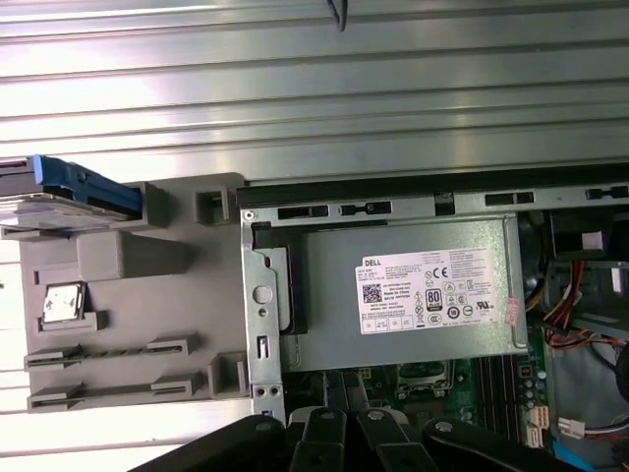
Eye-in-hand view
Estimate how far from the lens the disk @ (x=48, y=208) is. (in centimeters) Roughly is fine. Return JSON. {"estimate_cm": 26}
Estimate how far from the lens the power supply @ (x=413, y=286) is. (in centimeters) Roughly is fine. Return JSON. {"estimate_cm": 22}
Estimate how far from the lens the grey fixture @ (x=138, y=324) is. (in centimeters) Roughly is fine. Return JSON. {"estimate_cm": 36}
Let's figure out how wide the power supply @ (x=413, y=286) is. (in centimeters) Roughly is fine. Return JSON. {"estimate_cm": 8}
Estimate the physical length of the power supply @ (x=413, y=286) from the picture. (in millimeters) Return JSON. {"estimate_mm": 122}
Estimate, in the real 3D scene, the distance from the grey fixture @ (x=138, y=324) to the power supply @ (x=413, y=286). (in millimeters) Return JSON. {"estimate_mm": 271}
